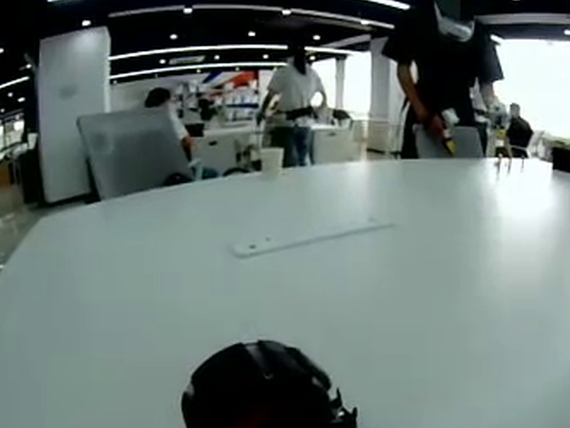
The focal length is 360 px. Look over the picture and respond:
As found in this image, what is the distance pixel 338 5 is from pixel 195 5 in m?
2.109

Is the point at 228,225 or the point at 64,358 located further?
the point at 228,225

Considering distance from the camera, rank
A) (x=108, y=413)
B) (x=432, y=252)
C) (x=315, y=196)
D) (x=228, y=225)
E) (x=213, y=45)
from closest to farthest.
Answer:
1. (x=108, y=413)
2. (x=432, y=252)
3. (x=228, y=225)
4. (x=315, y=196)
5. (x=213, y=45)

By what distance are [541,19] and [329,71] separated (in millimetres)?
3636

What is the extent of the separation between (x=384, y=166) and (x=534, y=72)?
5.133m

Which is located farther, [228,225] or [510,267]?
[228,225]

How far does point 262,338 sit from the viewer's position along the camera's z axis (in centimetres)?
34.3

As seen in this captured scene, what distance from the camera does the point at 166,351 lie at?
330 millimetres

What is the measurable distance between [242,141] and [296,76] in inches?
32.26

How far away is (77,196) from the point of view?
4625 millimetres

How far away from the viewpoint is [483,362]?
0.270 m

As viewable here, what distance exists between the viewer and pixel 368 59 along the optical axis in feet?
19.592

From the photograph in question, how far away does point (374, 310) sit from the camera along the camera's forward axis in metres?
0.374

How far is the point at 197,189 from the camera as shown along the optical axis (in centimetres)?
102.8

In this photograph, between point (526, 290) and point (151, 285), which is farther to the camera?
point (151, 285)

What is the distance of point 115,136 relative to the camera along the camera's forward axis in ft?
3.697

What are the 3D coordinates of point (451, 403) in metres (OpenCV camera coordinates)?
(0.126, 0.147, 0.231)

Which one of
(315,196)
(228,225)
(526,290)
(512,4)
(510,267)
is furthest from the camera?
(512,4)

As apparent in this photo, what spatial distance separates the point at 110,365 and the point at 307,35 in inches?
267.30

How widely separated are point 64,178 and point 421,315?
17.780 ft

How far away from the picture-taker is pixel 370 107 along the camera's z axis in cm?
615.1

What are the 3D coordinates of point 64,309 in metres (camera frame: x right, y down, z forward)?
(-0.318, 0.113, 0.426)

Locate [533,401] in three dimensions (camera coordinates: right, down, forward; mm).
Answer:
(197, 149, 211)
